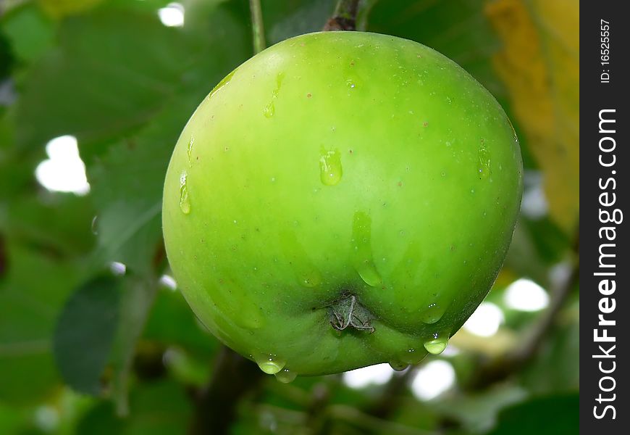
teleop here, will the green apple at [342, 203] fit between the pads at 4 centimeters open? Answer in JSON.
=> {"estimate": false}
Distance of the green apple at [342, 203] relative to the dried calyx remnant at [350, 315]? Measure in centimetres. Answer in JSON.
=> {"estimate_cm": 2.9}
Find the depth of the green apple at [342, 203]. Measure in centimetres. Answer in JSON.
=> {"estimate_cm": 21.8}
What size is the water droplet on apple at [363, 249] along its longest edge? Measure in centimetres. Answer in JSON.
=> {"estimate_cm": 1.5}
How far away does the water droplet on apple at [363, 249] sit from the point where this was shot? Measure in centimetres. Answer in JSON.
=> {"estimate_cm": 22.2}
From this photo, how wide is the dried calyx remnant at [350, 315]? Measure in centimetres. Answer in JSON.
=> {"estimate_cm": 1.0}
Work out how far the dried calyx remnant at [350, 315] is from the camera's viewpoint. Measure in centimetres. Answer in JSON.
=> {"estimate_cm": 23.6}
